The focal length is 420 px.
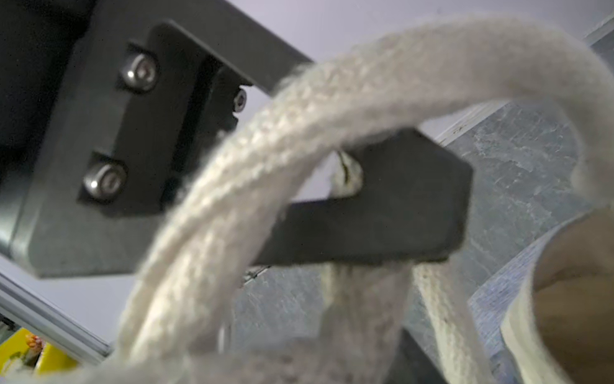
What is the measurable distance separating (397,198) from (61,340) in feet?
2.73

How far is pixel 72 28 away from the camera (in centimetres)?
8.0

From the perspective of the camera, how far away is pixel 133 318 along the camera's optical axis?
0.07 m

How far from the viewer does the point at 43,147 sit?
0.08m

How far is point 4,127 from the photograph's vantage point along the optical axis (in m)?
0.08

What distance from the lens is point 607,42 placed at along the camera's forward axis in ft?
1.74

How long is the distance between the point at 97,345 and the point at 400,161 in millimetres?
856

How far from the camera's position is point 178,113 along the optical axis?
0.302 feet

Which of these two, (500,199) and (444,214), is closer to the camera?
(444,214)

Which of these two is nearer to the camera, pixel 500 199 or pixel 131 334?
pixel 131 334

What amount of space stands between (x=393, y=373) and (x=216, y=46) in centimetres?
7.1

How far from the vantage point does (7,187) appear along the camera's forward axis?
0.276 ft

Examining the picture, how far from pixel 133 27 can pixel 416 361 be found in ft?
0.27

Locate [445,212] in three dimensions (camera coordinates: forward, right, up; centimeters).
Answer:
(7.0, 2.2, -0.2)

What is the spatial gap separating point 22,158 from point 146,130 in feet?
0.09

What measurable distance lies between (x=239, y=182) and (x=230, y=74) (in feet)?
0.16

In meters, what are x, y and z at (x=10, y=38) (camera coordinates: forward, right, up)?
(0.072, -0.057, 0.027)

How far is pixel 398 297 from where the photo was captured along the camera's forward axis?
76 mm

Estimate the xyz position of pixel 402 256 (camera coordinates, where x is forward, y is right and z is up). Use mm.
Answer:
(72, 15, -9)

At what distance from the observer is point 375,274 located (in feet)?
0.25
